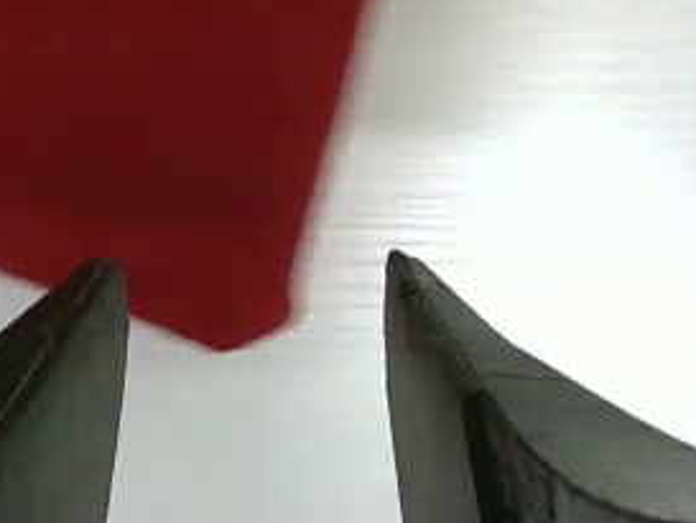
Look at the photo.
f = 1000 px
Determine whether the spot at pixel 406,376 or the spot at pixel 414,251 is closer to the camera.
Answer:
spot at pixel 406,376
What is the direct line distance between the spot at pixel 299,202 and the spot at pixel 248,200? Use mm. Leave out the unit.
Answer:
10
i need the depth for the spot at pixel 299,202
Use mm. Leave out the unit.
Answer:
191
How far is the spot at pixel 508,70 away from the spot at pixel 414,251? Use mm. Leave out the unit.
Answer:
39
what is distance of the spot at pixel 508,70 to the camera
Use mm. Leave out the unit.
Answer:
180
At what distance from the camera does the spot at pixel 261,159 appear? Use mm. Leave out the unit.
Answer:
187
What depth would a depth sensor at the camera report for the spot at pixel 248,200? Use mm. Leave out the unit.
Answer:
190
